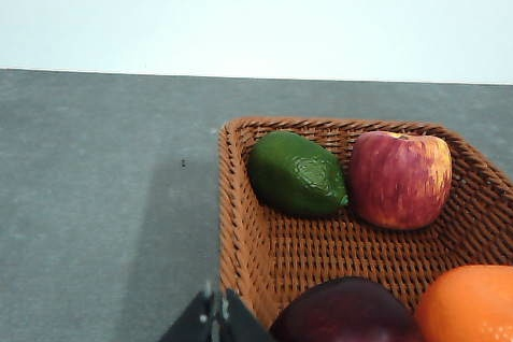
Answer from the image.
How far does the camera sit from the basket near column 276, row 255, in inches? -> 13.3 in.
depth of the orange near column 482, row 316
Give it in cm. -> 21.4 cm.
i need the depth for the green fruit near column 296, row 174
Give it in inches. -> 13.9 in.
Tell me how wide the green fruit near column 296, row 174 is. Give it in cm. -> 5.7 cm.
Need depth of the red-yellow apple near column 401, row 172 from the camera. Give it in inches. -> 13.0 in.
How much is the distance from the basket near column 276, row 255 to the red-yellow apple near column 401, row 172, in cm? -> 10.1 cm.
